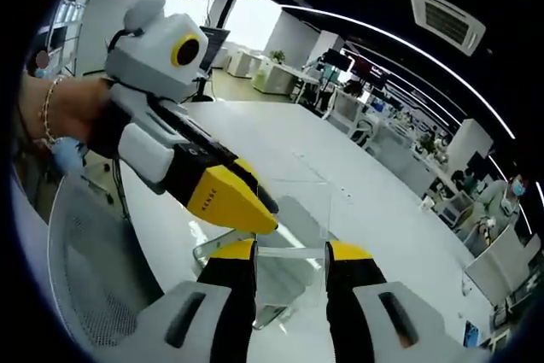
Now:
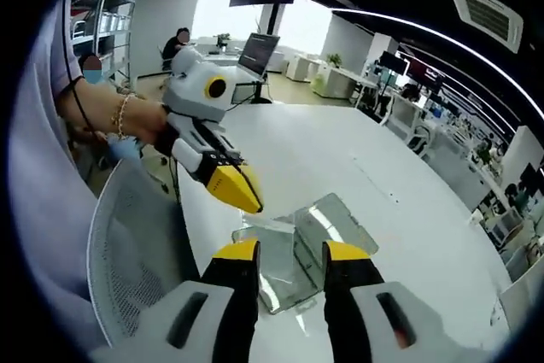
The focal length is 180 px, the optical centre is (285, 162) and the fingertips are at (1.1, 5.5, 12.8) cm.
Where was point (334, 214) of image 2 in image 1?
[292, 217]
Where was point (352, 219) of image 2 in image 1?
[312, 220]
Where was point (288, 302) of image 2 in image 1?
[267, 313]
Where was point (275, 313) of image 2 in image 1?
[257, 327]
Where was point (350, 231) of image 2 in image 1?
[312, 232]
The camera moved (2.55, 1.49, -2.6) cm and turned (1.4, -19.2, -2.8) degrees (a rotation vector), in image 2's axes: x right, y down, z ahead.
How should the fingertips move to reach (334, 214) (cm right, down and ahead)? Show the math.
In image 1: (292, 217)
Lens distortion: too large to triangulate
Estimated depth ≈ 36.2 cm
Right of the camera ≈ 10.5 cm
Down from the camera ≈ 11.2 cm
Offset = (right, down, depth) - fingertips = (10.5, 11.2, 36.2) - (1.1, 5.5, 12.8) = (9.4, 5.7, 23.4) cm
If I closed now, would that point be between the fingertips? no
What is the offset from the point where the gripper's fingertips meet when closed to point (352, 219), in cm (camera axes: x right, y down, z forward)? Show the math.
In image 1: (312, 220)
Lens distortion: too large to triangulate
Estimated depth ≈ 34.6 cm
Right of the camera ≈ 14.1 cm
Down from the camera ≈ 12.1 cm
Offset = (right, down, depth) - fingertips = (14.1, 12.1, 34.6) - (1.1, 5.5, 12.8) = (13.0, 6.6, 21.8) cm
If I closed now, would that point be between the fingertips? no
